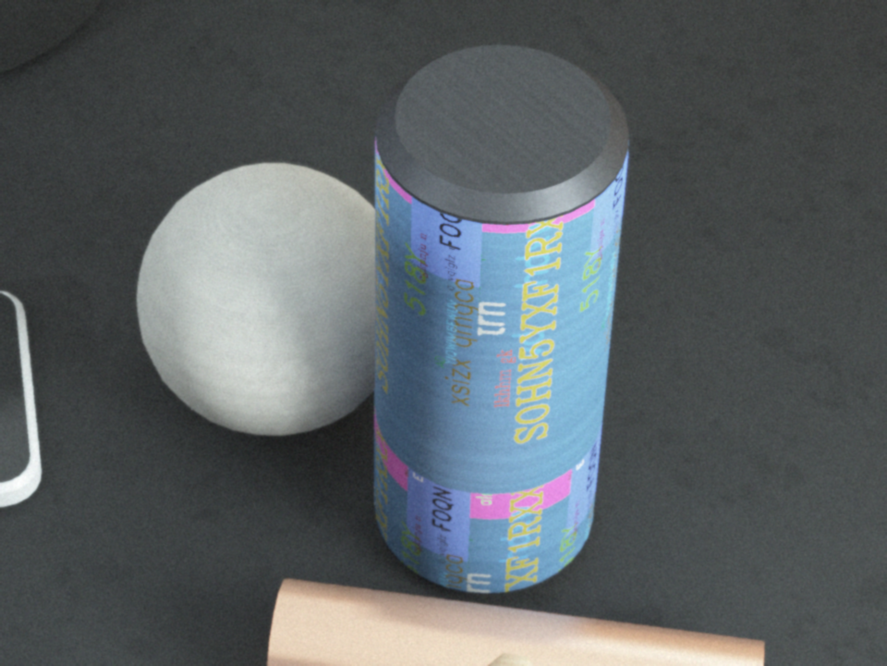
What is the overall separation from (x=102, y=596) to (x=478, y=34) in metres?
0.22

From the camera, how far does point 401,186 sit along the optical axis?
1.812 feet

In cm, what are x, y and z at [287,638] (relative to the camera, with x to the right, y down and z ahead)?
(-3.5, 6.9, 60.5)

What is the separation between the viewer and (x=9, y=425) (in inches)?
26.20

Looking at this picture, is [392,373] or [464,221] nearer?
[464,221]

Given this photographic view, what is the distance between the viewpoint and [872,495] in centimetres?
66.6

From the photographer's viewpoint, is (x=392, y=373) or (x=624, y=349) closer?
(x=392, y=373)

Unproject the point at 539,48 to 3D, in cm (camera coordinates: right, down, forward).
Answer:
(2.8, -8.2, 77.5)

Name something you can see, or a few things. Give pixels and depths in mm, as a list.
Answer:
- ball [263, 299]: 628 mm

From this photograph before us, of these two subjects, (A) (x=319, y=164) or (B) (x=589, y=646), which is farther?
(A) (x=319, y=164)

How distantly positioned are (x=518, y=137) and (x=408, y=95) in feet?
0.09

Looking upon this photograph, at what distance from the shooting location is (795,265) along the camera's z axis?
0.72 meters

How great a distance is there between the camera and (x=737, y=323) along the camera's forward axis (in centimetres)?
70.4

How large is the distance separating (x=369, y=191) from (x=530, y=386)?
0.16 metres

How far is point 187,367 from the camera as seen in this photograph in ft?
2.10

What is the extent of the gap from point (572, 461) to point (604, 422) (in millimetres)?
68

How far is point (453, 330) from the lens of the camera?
572mm

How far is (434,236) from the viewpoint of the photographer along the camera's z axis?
55.4 centimetres
